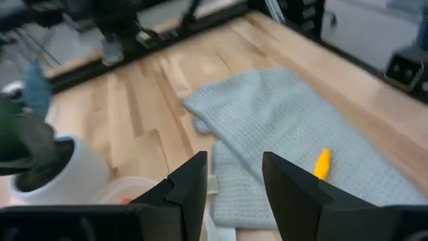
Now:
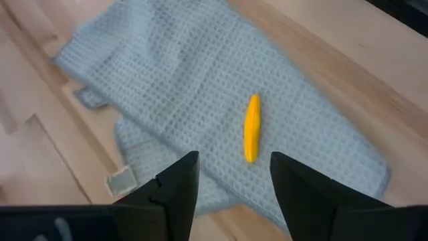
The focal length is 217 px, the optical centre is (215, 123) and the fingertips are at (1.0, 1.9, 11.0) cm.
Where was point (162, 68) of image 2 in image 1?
[258, 118]
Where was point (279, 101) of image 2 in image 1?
[347, 158]
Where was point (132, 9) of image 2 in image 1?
[245, 81]
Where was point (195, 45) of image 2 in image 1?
[284, 109]
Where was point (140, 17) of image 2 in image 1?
[249, 86]
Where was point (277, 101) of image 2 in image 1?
[345, 157]
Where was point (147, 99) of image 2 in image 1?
[243, 135]
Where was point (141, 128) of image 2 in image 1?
[231, 151]
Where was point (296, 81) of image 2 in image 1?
[363, 147]
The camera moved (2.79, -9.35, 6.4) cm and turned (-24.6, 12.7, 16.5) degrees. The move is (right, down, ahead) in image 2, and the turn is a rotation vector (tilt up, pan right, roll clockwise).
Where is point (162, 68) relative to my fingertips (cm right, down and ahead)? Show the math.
Same point in image 1: (258, 118)
Lens distortion: small
With the camera's turn undone = (258, 118) rotated by (24.6, -12.7, -16.5) degrees = (193, 13)
Parallax in y = 13 - 68 = -55 px
Pixels from centre = 13 - 123 = -110 px
Depth = (focal length * move down - pixels from centre * move ahead) / parallax = (217 * (-9.35) - (-110) * 6.4) / (-55) = (-2028.95 - (-704)) / (-55) = -1324.95 / (-55) = 24.1 cm
Right of the camera = (x - centre x) * depth / focal length = (162 - 215) * 24.1 / 217 = -5.9 cm
Down from the camera = (y - centre y) * depth / focal length = (68 - 123) * 24.1 / 217 = -6.1 cm
From the fingertips = (right, down, depth) - fingertips = (-5.9, -6.1, 24.1) - (1.0, 1.9, 11.0) = (-6.9, -8.0, 13.1) cm
Between the fingers? no
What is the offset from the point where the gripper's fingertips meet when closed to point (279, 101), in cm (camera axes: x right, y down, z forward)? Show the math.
Same point in image 1: (347, 158)
Lens distortion: small
With the camera's turn undone = (347, 158) rotated by (24.6, -12.7, -16.5) degrees = (284, 34)
Parallax in y = 34 - 101 = -67 px
Pixels from centre = 34 - 123 = -89 px
Depth = (focal length * move down - pixels from centre * move ahead) / parallax = (217 * (-9.35) - (-89) * 6.4) / (-67) = (-2028.95 - (-569.6)) / (-67) = -1459.35 / (-67) = 21.8 cm
Right of the camera = (x - centre x) * depth / focal length = (279 - 215) * 21.8 / 217 = 6.4 cm
Down from the camera = (y - centre y) * depth / focal length = (101 - 123) * 21.8 / 217 = -2.2 cm
From the fingertips = (right, down, depth) - fingertips = (6.4, -2.2, 21.8) - (1.0, 1.9, 11.0) = (5.4, -4.1, 10.8) cm
Between the fingers? no
